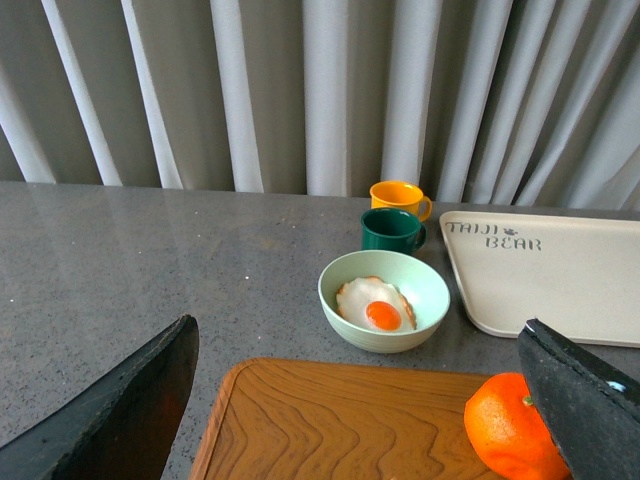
**Question:** Should the hand be moved left or right to match up with the round bright orange mandarin located at (507, 432)? Tell me briefly.
**Answer:** The round bright orange mandarin located at (507, 432)? right.

**Question:** camera view, up or down, to get the fingers pointed at the round bright orange mandarin located at (507, 432)
Tell me briefly.
**Answer:** Down, as the camera sees it.

**Question:** How far must the end effector move forward until its tips are level with the round bright orange mandarin located at (507, 432)? Tell me briefly.
**Answer:** 3.5in in the pointing direction.

